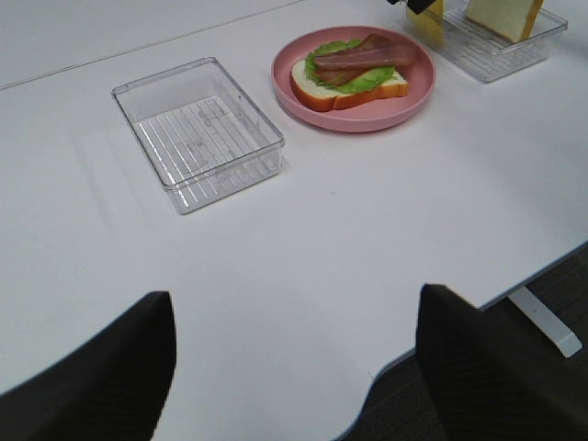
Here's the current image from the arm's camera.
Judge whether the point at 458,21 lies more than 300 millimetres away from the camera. Yep.
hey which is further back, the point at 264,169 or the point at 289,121 point at 289,121
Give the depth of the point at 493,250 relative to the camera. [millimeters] 431
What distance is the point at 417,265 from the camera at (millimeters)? 422
